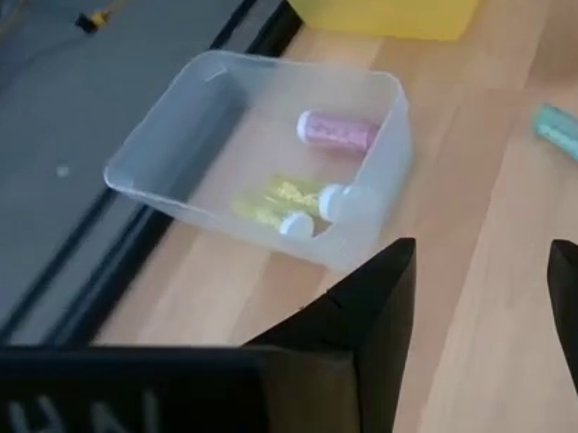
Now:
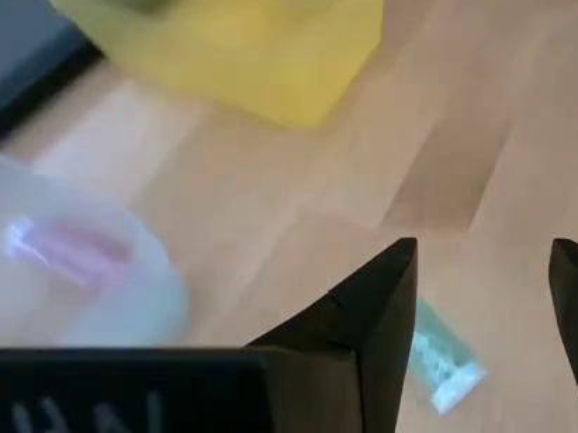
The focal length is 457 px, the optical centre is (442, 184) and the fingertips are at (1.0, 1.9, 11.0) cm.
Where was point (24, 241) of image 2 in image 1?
[307, 125]
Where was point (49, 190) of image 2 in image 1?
[319, 83]
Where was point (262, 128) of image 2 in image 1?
[422, 46]
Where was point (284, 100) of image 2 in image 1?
[439, 18]
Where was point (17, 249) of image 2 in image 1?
[304, 132]
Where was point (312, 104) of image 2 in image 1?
[458, 19]
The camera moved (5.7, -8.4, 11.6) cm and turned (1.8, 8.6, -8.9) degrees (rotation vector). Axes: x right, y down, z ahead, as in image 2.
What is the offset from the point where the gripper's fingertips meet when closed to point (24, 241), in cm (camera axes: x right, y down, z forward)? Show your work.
Same point in image 1: (307, 125)
Lens distortion: small
With the camera's turn undone = (307, 125) rotated by (-1.8, -8.6, 8.9) degrees = (240, 110)
Shift in x = 240 − 24 = 216 px
Pixels from centre = 240 − 442 = -202 px
Depth = (focal length × move right − pixels from centre × move ahead) ÷ shift = (457 × 5.7 − (-202) × 11.6) ÷ 216 = (2604.9 − (-2343.2)) ÷ 216 = 4948.1 ÷ 216 = 22.9 cm
Right of the camera ≈ -21.3 cm
Down from the camera ≈ 2.9 cm
Offset = (right, down, depth) − fingertips = (-21.3, 2.9, 22.9) − (1.0, 1.9, 11.0) = (-22.3, 1.0, 11.9) cm
Would closing now pinch that exact spot? no
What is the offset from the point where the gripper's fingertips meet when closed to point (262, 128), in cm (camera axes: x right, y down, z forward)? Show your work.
Same point in image 1: (422, 46)
Lens distortion: small
With the camera's turn undone = (422, 46) rotated by (-1.8, -8.6, 8.9) degrees = (374, 53)
Shift in x = 374 − 262 = 112 px
Pixels from centre = 374 − 442 = -68 px
Depth = (focal length × move right − pixels from centre × move ahead) ÷ shift = (457 × 5.7 − (-68) × 11.6) ÷ 112 = (2604.9 − (-788.8)) ÷ 112 = 3393.7 ÷ 112 = 30.3 cm
Right of the camera = (x − centre x) × depth ÷ focal length = (262 − 442) × 30.3 ÷ 457 = -11.9 cm
Down from the camera = (y − centre y) × depth ÷ focal length = (128 − 184) × 30.3 ÷ 457 = -3.7 cm
Offset = (right, down, depth) − fingertips = (-11.9, -3.7, 30.3) − (1.0, 1.9, 11.0) = (-12.9, -5.6, 19.3) cm
Would closing now pinch that exact spot? no
